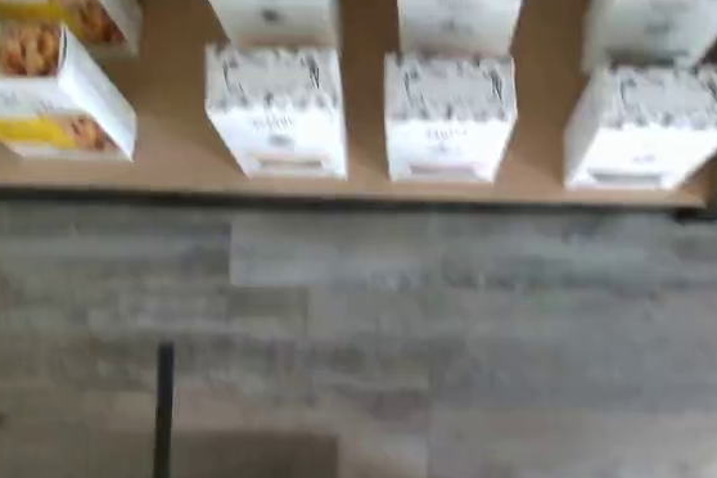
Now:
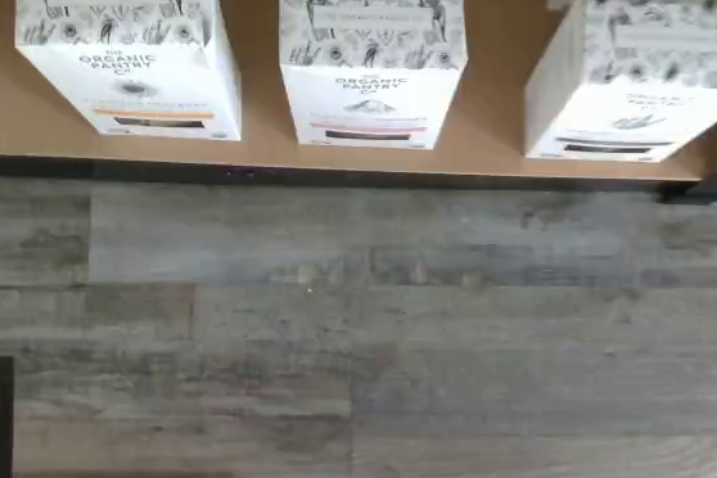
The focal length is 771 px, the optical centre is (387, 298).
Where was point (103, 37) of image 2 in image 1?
[265, 106]
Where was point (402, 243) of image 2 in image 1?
[468, 257]
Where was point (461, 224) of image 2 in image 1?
[515, 242]
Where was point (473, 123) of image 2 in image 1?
[523, 160]
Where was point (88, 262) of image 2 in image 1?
[229, 272]
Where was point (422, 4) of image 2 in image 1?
[484, 76]
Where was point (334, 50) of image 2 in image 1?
[423, 110]
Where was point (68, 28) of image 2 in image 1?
[242, 100]
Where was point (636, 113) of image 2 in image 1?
[645, 151]
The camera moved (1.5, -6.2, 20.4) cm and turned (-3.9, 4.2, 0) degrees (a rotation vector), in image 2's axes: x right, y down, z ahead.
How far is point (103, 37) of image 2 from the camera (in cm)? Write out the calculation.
In image 1: (265, 106)
Lens distortion: small
Corrected for the turn = (265, 106) rotated by (3.9, -4.2, 0) degrees = (203, 46)
Disparity in x = 203 − 103 = 100 px
Pixels from centre = 203 − 387 = -184 px
Depth = (focal length × move right − pixels from centre × move ahead) / disparity = (771 × 1.5 − (-184) × 20.4) / 100 = (1156.5 − (-3753.6)) / 100 = 4910.1 / 100 = 49.1 cm
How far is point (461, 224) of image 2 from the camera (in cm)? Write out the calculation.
In image 1: (515, 242)
Lens distortion: small
Corrected for the turn = (515, 242) rotated by (3.9, -4.2, 0) degrees = (458, 190)
Disparity in y = 190 − 224 = -34 px
Pixels from centre = 190 − 298 = -108 px
Depth = (focal length × move down − pixels from centre × move ahead) / disparity = (771 × (-6.2) − (-108) × 20.4) / (-34) = (-4780.2 − (-2203.2)) / (-34) = -2577 / (-34) = 75.8 cm
